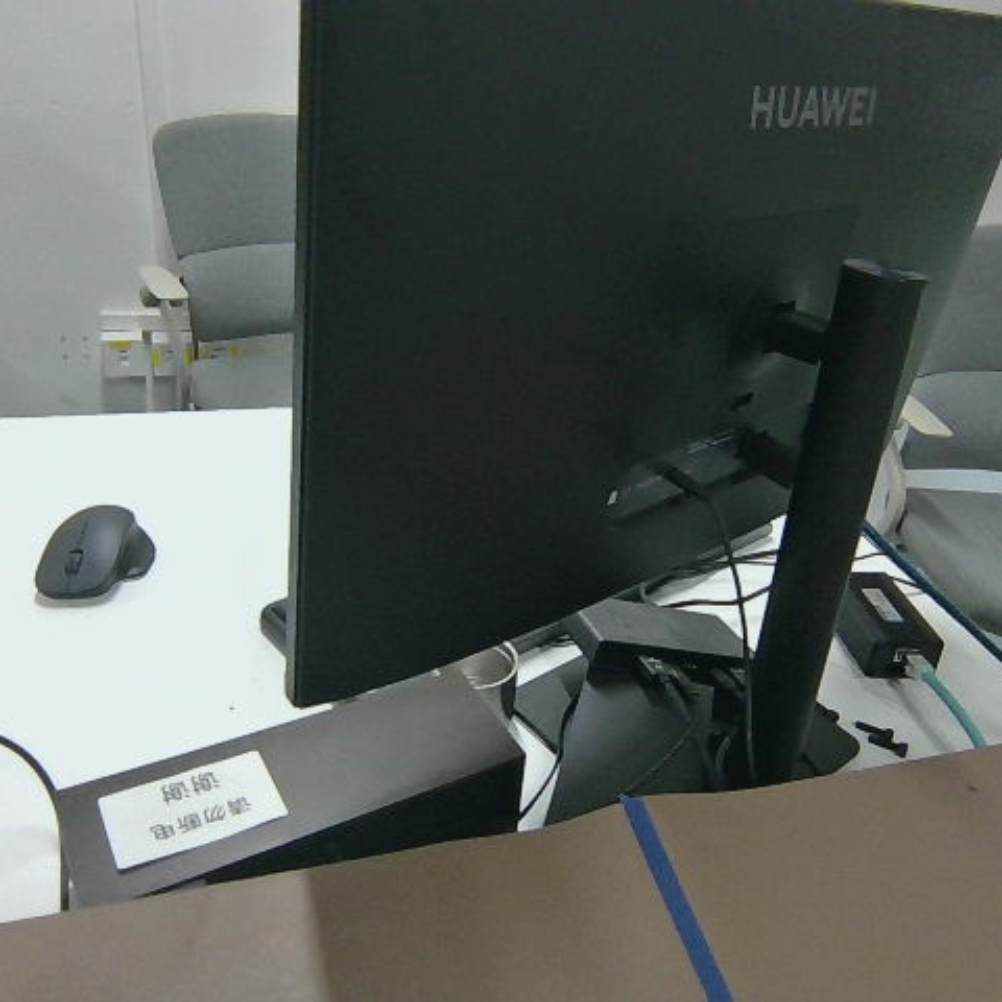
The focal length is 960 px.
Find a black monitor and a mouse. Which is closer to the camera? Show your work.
Black monitor: pixel (583, 218), depth ≈ 39.7 cm
Mouse: pixel (97, 552), depth ≈ 72.6 cm
Comparison: 39.7 < 72.6
Closer to the camera: black monitor
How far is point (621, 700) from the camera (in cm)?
61.0
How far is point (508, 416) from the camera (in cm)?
42.8
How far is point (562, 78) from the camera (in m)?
0.36
